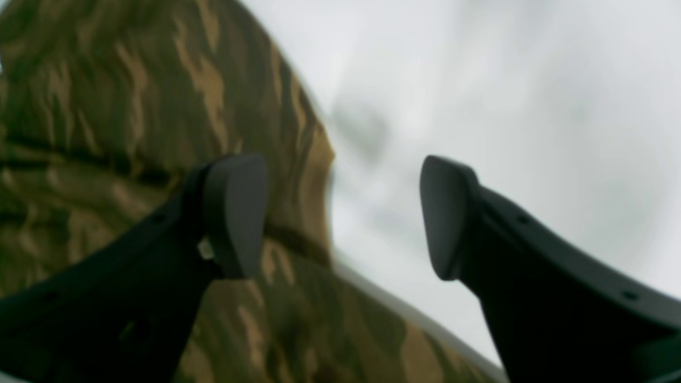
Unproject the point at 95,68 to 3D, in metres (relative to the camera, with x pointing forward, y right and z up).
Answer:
(0.208, -0.174, 0.087)

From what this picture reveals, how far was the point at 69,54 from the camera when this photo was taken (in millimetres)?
207

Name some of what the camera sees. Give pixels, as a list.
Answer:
- T-shirt (130, 104)

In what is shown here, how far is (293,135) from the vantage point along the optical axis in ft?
0.727

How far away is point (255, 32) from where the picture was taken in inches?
8.69

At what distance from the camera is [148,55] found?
0.693ft

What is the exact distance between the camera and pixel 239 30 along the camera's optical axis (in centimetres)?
22.0

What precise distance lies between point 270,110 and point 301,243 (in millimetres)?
102

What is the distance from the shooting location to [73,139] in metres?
0.211

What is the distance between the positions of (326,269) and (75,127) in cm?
20.8

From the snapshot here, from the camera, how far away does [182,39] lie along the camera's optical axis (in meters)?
0.214

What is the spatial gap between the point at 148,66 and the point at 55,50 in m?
0.065

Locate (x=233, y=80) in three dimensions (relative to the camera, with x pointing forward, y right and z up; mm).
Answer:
(220, -80, 83)

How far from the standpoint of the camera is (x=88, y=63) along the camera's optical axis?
208 millimetres

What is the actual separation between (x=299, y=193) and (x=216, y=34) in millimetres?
133
